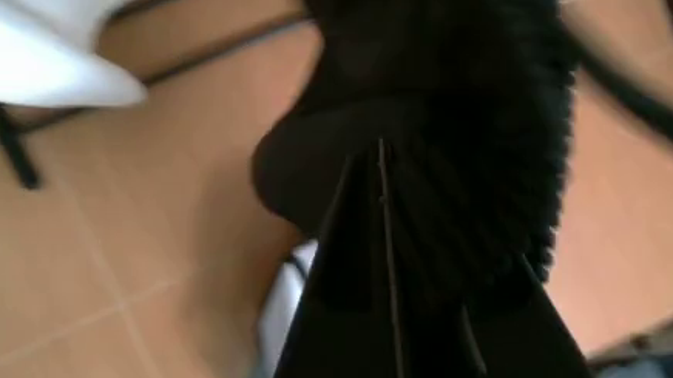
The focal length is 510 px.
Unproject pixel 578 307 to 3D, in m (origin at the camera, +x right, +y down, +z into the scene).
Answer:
(0.654, 0.320, 1.311)

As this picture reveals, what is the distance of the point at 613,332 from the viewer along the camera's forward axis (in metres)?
1.316

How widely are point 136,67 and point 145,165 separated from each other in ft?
0.739

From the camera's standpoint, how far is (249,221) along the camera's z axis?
1.201 meters

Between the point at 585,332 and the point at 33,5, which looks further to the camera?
the point at 585,332

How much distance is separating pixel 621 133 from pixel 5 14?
1.397 m

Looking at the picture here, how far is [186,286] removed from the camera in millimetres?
1173

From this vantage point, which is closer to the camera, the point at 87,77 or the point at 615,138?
the point at 87,77

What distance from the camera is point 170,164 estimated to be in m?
1.178

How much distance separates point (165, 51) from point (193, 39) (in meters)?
0.069

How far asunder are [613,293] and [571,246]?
17.7 cm

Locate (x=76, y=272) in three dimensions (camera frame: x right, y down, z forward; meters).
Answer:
(-0.564, 0.183, 1.141)

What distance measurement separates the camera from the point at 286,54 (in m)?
1.219

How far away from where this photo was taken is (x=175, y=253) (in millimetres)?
1172

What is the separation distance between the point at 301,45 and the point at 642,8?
945 millimetres

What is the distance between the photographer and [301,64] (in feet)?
4.030

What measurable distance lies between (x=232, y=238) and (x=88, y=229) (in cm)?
31.1

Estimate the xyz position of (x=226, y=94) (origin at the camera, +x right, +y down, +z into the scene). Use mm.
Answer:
(-252, -221, 1198)

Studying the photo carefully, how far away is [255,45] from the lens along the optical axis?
1.207m

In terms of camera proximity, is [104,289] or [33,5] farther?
[104,289]

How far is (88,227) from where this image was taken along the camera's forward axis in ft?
3.771
